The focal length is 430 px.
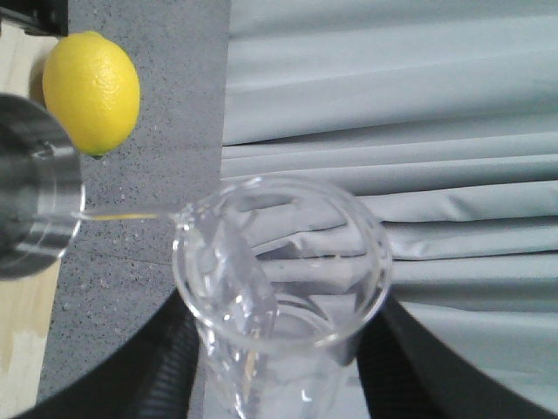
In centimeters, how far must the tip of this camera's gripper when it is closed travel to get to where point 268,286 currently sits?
2.3

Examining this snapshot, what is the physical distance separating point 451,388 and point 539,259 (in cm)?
55.4

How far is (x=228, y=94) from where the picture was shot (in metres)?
0.710

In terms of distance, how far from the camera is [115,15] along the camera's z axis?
1.400 feet

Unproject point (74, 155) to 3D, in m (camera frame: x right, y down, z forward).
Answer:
(-0.059, -0.013, 0.122)

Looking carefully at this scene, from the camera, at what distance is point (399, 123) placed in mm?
656

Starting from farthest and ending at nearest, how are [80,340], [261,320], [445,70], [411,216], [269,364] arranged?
1. [445,70]
2. [411,216]
3. [80,340]
4. [261,320]
5. [269,364]

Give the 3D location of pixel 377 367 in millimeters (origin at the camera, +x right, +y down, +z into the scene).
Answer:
(22, 38, 98)

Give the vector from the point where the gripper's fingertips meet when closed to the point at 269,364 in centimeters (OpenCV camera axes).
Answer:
(-0.4, 0.6, -1.7)

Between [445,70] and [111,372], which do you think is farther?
[445,70]

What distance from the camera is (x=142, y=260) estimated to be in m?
0.461

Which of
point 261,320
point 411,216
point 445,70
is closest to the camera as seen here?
point 261,320

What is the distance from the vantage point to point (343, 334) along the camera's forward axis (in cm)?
8.9

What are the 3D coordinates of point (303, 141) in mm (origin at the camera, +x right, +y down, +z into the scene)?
(34, -94, 684)

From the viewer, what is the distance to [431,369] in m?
0.076

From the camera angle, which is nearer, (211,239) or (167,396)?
(167,396)

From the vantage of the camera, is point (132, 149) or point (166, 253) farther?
point (166, 253)

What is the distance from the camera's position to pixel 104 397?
2.67 inches

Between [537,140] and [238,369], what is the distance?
1.915 feet

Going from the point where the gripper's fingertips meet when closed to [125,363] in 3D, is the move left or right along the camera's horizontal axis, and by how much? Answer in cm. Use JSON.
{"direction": "left", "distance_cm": 2.9}

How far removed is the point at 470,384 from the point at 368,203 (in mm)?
533

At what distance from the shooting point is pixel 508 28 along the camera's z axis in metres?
0.658

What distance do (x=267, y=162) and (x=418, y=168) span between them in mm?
223

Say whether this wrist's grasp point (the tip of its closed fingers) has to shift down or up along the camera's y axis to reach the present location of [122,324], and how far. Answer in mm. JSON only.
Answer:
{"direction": "down", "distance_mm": 90}

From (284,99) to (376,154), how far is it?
6.94 inches

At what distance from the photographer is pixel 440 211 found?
57.3 cm

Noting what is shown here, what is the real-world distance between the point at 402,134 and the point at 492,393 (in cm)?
61.5
